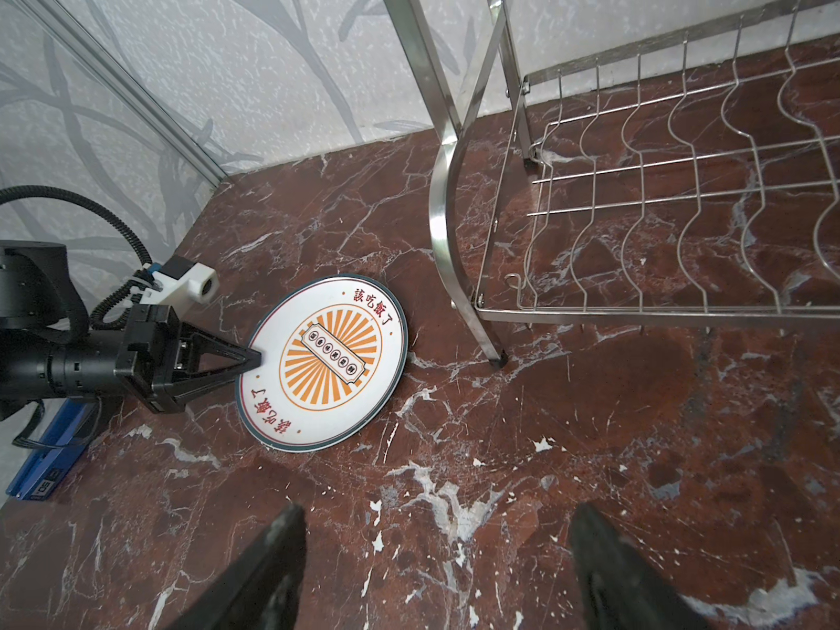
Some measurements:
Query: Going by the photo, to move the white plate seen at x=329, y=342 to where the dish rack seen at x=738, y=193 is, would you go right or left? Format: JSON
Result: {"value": "right"}
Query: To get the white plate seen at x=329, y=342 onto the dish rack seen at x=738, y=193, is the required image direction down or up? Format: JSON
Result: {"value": "up"}
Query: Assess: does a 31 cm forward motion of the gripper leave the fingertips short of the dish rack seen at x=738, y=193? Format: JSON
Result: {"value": false}
